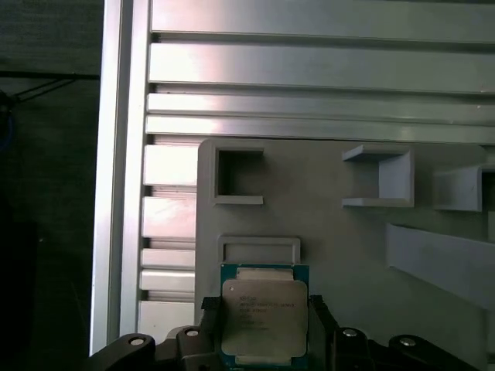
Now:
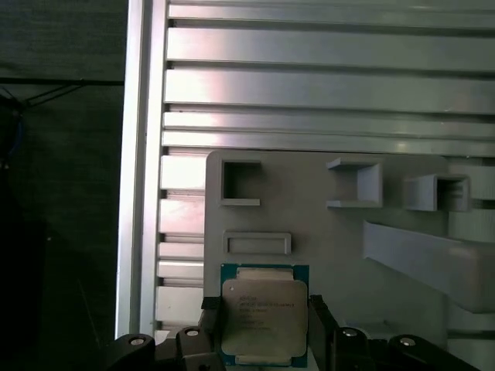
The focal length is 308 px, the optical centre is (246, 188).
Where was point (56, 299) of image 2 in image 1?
[48, 303]
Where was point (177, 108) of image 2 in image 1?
[164, 89]
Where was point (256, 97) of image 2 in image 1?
[257, 76]
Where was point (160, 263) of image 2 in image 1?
[143, 273]
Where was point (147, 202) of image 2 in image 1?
[128, 201]
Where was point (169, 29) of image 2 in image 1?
out of view
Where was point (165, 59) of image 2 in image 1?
[150, 31]
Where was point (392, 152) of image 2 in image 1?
[419, 141]
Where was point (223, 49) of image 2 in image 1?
[217, 19]
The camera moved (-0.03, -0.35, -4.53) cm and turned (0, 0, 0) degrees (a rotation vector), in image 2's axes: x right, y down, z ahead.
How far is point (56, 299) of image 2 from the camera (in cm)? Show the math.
In image 1: (48, 303)
Lens distortion: small
With the camera's turn undone = (48, 303) rotated by (0, 0, 0) degrees = (48, 303)
Disparity in x = 48 - 56 = -8 px, too small to triangulate
Depth by eye ≈ 111.3 cm
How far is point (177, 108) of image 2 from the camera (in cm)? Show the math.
In image 1: (164, 89)
Lens distortion: small
With the camera's turn undone = (164, 89) rotated by (0, 0, 0) degrees = (164, 89)
Disparity in y = 89 - 108 = -19 px
Pixels from centre = 89 - 188 = -99 px
Depth = (focal length × move down - pixels from centre × move ahead) / disparity = (308 × (-0.35) - (-99) × (-4.53)) / (-19) = (-107.8 - 448.47) / (-19) = -556.27 / (-19) = 29.3 cm
